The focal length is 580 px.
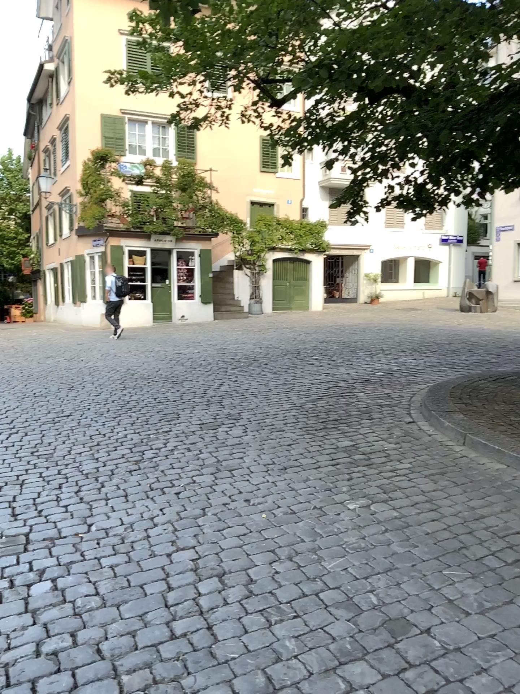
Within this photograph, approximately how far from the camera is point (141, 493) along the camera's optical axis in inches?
155

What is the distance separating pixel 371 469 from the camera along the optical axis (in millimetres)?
4309

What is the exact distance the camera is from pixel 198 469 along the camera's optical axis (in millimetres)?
4422

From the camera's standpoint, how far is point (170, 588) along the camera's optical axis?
2.72 m

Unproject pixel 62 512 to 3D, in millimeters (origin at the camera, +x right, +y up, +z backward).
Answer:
(-1258, -1059, -3652)

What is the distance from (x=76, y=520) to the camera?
352 centimetres

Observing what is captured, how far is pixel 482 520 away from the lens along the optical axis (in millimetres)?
3393

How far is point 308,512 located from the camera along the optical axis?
3.56 m

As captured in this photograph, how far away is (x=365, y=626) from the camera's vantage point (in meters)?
2.41

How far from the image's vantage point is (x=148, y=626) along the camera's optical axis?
2438mm

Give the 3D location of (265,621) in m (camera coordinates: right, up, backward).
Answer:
(0.02, -1.17, -2.44)

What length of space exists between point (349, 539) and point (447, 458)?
1636 millimetres

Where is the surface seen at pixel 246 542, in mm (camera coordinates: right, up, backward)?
(-80, -1082, -3168)

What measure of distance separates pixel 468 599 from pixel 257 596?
3.12ft

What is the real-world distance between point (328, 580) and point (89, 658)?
1116 mm
